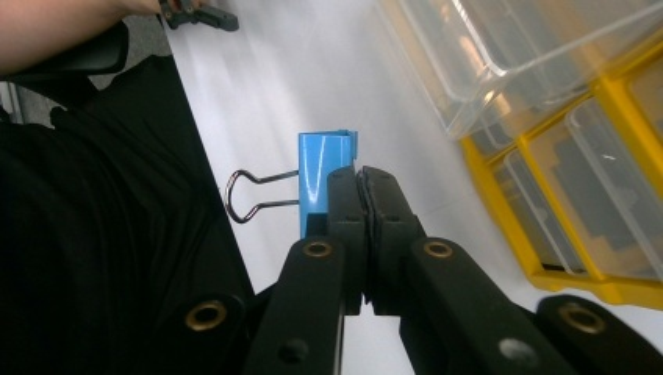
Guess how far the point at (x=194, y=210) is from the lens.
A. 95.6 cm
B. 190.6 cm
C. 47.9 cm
C. 47.9 cm

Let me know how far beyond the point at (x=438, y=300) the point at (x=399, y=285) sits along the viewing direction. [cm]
2.4 cm.

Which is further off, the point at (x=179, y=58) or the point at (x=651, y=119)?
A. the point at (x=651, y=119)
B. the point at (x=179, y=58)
B. the point at (x=179, y=58)

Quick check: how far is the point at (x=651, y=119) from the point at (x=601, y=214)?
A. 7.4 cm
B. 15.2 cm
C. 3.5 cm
A. 7.4 cm

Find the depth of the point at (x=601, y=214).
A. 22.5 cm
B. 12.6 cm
A. 22.5 cm

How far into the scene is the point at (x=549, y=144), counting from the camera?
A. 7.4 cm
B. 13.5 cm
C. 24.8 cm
C. 24.8 cm

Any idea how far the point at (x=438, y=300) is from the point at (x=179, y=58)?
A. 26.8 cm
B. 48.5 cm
B. 48.5 cm

